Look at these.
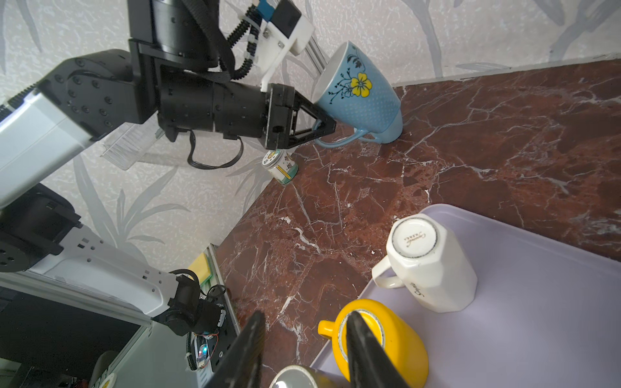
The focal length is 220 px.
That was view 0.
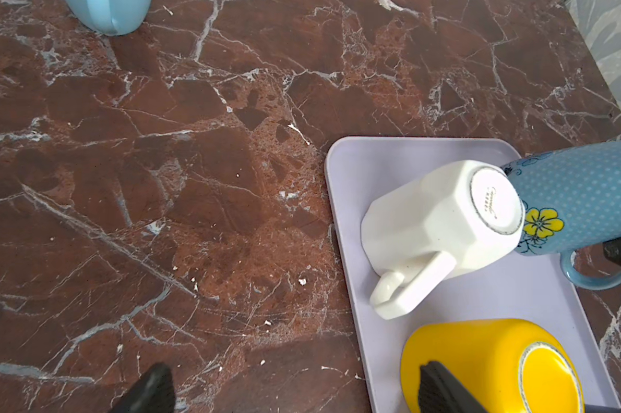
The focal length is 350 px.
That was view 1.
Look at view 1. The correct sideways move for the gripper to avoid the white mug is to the left.
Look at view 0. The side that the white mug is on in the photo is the right.
